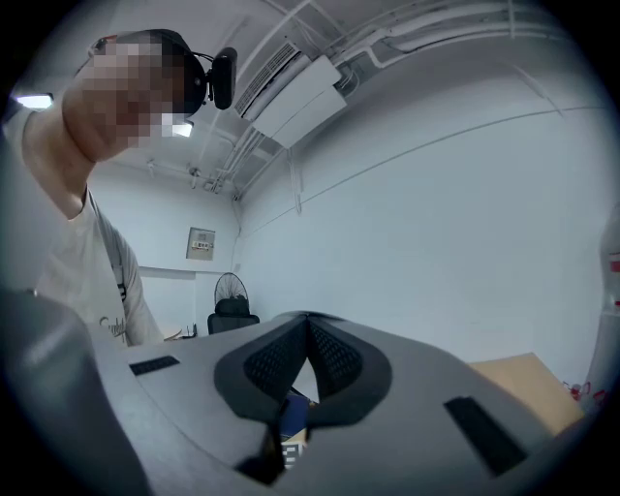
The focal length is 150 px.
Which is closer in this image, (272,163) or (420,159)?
(420,159)

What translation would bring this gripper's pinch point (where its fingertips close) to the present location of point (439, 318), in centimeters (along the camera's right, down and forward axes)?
(71.6, 34.9, 50.3)

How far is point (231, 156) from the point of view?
1803 millimetres

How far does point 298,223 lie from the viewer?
152.5cm

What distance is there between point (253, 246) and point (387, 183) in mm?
1977

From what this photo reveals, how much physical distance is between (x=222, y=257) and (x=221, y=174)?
4.775ft

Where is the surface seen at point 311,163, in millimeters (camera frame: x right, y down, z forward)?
(-1, -946, 1545)

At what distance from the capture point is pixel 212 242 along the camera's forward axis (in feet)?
7.73

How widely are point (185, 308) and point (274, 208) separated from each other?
2195 mm

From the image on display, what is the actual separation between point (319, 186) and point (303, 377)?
194.6cm

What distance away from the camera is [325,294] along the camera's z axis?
1178mm

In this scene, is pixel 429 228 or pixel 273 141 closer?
pixel 429 228

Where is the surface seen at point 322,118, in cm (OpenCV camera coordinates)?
(10.6, -128.1, 119.9)

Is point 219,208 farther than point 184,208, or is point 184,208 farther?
point 219,208

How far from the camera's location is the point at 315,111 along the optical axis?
112.2 centimetres

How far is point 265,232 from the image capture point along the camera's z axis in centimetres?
197.7

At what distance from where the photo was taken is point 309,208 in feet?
4.75

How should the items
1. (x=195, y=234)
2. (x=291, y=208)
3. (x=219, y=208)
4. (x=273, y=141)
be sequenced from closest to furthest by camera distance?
1. (x=291, y=208)
2. (x=273, y=141)
3. (x=195, y=234)
4. (x=219, y=208)

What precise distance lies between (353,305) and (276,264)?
1026mm

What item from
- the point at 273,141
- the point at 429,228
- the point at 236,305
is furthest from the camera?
the point at 273,141

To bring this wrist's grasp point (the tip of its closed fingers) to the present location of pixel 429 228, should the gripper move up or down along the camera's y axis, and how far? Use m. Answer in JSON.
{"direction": "up", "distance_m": 0.157}

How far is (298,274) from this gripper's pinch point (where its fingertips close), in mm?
1340

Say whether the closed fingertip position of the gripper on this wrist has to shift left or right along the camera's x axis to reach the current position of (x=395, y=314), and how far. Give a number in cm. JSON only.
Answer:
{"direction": "right", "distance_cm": 52.7}

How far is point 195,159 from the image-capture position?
5.824 feet

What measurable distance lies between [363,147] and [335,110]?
51.1 cm

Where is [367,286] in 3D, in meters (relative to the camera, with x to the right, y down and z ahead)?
(0.382, 0.276, 0.943)

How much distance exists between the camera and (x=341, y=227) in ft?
3.81
